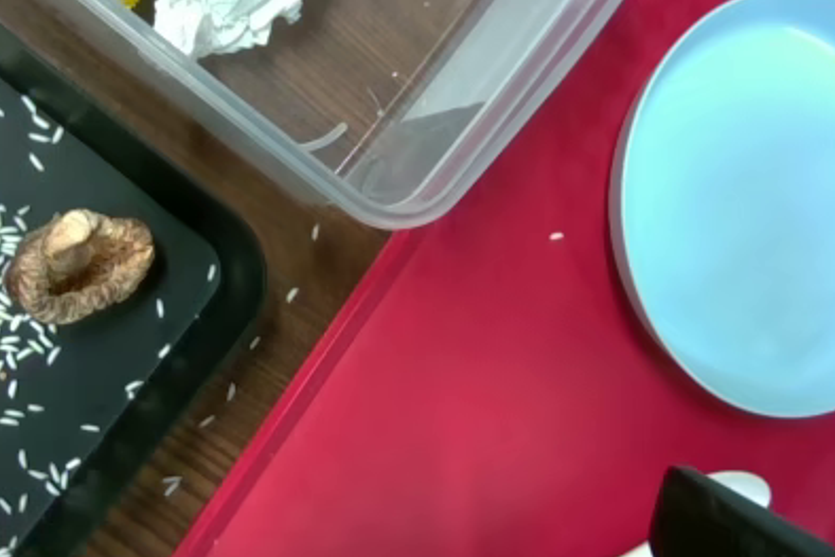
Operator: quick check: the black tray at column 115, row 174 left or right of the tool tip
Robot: left
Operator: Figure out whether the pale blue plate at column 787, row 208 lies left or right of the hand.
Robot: right
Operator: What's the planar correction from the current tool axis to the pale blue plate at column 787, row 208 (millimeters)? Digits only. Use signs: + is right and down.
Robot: 214, 45
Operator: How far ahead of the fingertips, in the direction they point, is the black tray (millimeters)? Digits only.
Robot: 160
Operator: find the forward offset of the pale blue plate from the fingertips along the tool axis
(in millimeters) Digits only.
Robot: 223
